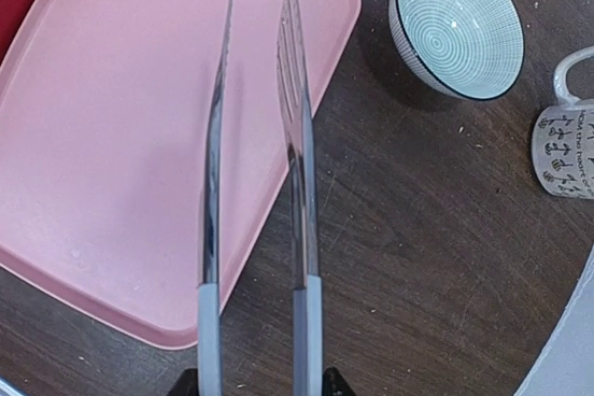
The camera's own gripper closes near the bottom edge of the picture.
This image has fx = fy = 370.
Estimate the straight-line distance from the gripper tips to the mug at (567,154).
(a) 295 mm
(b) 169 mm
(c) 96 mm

a

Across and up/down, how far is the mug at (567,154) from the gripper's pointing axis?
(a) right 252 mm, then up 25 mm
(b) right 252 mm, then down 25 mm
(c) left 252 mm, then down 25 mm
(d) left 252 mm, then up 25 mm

a

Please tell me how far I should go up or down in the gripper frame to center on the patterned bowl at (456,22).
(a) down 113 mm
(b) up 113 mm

b

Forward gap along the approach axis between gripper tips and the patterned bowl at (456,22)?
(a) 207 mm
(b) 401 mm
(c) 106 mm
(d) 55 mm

a

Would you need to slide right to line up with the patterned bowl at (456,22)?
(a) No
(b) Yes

b

